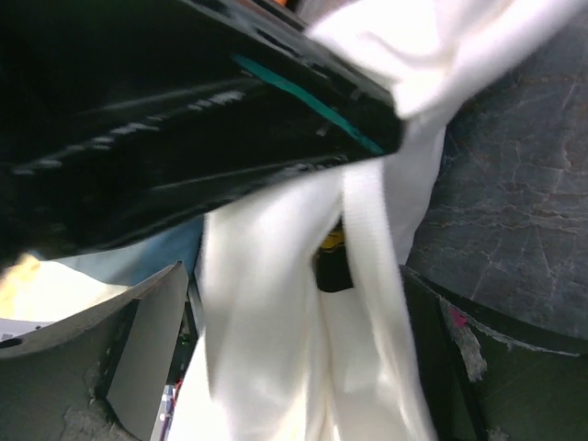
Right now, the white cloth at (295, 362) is 4.4 cm from the gripper tips.
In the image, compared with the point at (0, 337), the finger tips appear higher.
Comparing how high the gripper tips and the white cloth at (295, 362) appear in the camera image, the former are higher.
